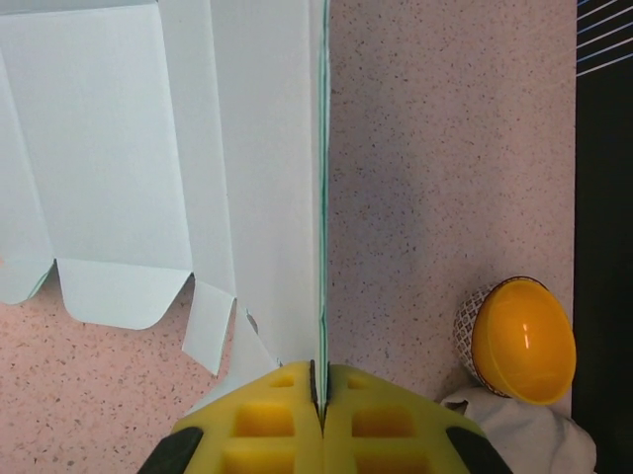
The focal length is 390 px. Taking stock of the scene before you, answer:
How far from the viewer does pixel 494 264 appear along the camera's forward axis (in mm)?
437

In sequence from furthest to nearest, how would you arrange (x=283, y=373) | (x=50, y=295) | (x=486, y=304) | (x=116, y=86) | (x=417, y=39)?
(x=417, y=39) > (x=486, y=304) > (x=50, y=295) > (x=116, y=86) > (x=283, y=373)

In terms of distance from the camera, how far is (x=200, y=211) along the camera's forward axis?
0.205 meters

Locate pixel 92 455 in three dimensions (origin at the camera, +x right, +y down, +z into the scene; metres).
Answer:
(-0.163, 0.156, 0.277)

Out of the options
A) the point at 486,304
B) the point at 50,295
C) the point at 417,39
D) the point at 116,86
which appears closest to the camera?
the point at 116,86

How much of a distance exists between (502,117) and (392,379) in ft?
1.048

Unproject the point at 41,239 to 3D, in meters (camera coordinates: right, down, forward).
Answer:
(-0.175, -0.001, 0.242)

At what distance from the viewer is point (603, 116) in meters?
0.467

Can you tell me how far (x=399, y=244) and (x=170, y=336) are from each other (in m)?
0.224

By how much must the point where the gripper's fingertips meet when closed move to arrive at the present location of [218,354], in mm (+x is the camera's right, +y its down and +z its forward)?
(-55, 26, 115)

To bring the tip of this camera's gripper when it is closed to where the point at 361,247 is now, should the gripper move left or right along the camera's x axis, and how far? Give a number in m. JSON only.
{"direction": "right", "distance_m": 0.040}

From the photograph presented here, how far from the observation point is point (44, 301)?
0.266 meters

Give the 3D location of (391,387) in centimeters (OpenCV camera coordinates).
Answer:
(1.4, 2.9, 7.6)

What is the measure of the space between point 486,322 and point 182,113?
0.958 ft

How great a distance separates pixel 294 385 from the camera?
7.8 centimetres

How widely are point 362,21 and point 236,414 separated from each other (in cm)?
39.1

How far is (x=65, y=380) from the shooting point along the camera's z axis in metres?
0.271

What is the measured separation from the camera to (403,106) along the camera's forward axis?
38.7 centimetres

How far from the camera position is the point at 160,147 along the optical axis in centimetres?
20.3

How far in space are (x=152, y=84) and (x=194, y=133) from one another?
0.110 feet

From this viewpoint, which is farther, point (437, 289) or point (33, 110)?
point (437, 289)

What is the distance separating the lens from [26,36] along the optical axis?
0.197m

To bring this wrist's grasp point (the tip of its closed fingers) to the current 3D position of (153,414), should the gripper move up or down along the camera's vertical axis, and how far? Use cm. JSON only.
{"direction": "down", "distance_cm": 9.8}

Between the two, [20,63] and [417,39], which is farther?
[417,39]

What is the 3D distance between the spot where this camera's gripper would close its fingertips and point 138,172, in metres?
0.171

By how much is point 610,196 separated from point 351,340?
1.194 ft

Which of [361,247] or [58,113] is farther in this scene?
[361,247]
